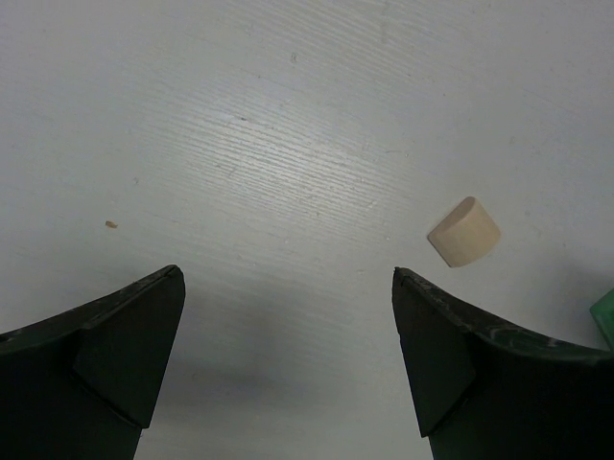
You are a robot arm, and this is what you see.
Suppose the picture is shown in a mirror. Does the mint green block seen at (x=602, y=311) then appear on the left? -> yes
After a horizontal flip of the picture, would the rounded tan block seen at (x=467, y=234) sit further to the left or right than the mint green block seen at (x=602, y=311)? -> right
